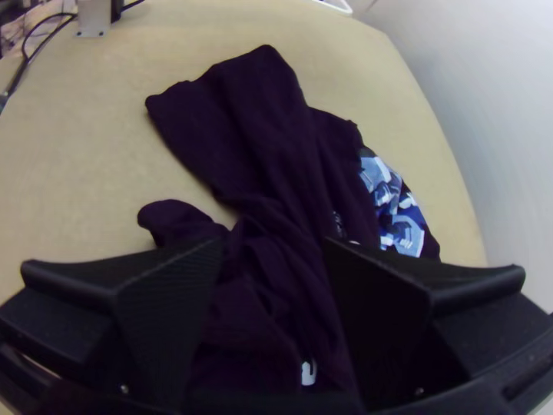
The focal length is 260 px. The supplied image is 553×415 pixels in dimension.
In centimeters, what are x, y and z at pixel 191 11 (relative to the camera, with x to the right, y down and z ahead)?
(-14.7, -32.9, 34.0)

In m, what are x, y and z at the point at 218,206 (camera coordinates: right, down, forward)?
(-0.054, -0.001, 0.242)

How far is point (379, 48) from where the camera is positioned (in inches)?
21.12

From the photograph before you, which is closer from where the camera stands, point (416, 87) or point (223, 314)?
point (223, 314)

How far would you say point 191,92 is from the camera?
26.2 centimetres

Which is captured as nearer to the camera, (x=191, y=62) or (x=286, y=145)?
(x=286, y=145)

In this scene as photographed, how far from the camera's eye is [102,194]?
202mm

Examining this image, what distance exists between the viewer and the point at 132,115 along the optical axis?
239mm

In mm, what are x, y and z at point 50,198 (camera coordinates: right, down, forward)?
(-209, 0, 178)

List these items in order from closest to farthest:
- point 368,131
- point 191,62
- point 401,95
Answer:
point 191,62 < point 368,131 < point 401,95

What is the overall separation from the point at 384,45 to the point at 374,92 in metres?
0.275

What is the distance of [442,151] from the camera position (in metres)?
0.445

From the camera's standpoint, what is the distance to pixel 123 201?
0.684 ft

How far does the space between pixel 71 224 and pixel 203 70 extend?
0.243 metres

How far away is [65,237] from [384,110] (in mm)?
485

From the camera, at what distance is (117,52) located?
0.845 feet

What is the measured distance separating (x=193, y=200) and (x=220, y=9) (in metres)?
0.373

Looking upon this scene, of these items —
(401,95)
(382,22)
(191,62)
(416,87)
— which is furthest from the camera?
(382,22)

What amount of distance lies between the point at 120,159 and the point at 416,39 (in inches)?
34.67

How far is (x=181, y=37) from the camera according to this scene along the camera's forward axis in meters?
0.308

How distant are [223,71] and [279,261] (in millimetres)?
209

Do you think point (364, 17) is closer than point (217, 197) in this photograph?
No

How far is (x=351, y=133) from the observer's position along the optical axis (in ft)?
0.869
